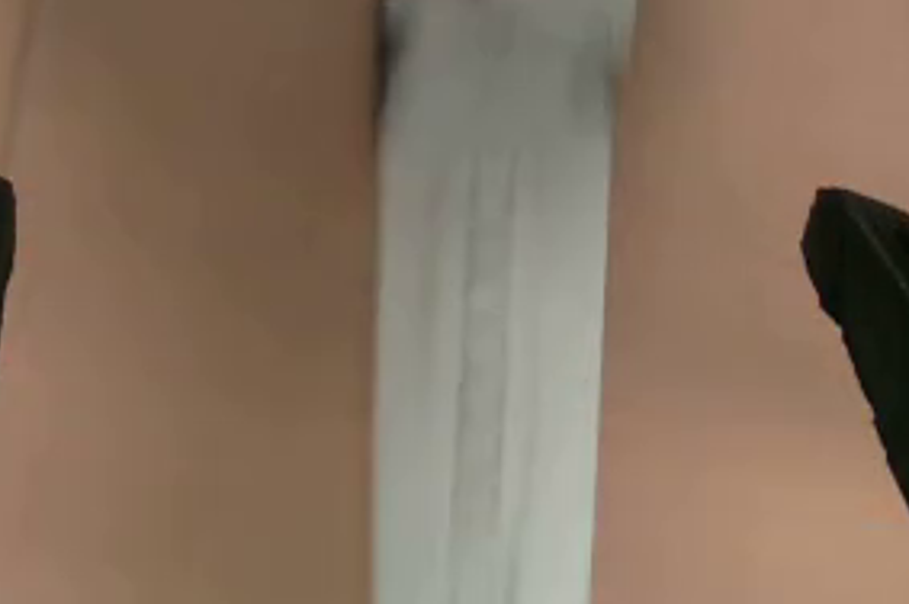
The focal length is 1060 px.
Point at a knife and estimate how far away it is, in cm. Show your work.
Location: (505, 435)
Edge pixels: (381, 212), (604, 236)
Apparent span = sqrt((604 - 381)^2 + (236 - 212)^2) = 224 px
Actual span ≈ 4.5 cm
Distance = focal length * actual span / apparent span = 1060 * 4.5 / 224 = 21.3 cm
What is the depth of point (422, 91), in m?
0.218
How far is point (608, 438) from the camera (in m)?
0.213
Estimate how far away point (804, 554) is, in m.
0.212
